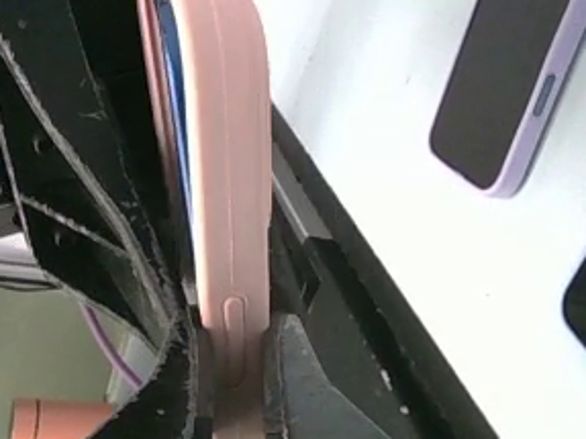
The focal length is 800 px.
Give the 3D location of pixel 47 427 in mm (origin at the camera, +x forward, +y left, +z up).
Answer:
(947, 297, -252)

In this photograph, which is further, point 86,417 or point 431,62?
point 86,417

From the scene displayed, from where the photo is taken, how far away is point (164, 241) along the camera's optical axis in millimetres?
181

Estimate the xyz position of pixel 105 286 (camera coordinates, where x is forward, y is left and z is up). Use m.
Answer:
(0.214, 0.051, -0.018)

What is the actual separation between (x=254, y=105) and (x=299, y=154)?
50.2cm

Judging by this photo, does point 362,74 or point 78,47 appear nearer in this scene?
point 78,47

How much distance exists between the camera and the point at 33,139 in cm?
21.0

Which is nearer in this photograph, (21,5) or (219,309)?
(219,309)

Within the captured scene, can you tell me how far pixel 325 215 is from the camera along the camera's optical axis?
56.7 cm

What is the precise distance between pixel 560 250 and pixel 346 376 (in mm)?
187

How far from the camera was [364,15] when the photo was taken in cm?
54.8

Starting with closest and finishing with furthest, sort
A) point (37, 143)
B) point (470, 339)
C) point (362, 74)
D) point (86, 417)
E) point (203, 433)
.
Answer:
point (203, 433) → point (37, 143) → point (470, 339) → point (362, 74) → point (86, 417)

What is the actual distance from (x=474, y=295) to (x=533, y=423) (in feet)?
0.235

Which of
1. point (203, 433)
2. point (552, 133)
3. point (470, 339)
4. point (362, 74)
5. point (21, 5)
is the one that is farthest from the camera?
point (362, 74)

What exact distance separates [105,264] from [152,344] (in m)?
0.034

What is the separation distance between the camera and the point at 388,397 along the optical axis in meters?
0.440

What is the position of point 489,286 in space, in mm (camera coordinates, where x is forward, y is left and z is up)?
(381, -92, -32)

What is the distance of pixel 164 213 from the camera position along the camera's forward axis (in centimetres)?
18.7

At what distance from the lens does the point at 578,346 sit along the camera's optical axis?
32.4 centimetres

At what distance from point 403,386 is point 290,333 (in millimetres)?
331

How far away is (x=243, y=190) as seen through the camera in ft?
0.406

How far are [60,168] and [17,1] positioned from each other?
49mm

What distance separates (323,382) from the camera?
104 mm
